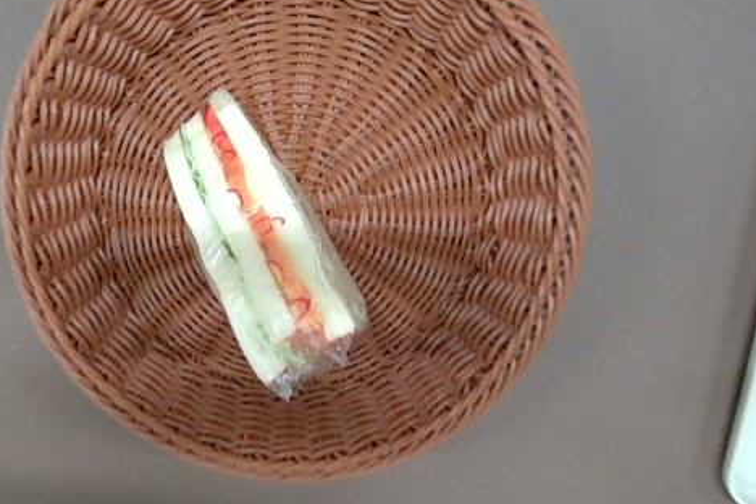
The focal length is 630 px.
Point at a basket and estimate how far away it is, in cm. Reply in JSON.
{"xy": [403, 78], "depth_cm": 32.8}
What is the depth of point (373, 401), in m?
0.376
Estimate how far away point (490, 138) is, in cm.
33.3
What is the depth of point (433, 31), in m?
0.312
